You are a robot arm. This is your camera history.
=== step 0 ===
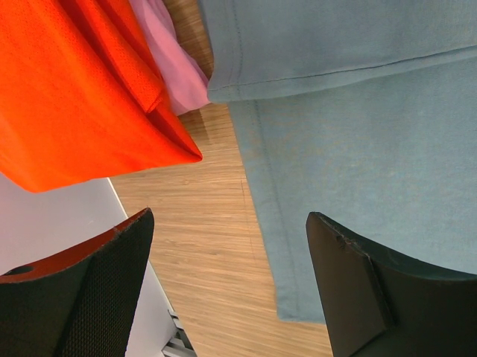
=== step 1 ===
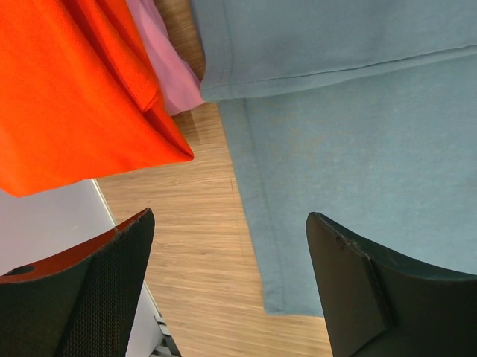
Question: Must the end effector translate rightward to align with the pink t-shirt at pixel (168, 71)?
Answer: No

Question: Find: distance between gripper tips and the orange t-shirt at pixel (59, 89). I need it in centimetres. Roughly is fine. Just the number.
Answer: 14

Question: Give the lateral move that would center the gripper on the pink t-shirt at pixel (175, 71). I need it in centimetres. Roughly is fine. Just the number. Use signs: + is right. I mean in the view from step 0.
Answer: -4

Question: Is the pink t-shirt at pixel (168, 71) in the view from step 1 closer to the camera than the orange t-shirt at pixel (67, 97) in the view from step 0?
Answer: No

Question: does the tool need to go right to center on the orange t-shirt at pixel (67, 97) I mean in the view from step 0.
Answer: No

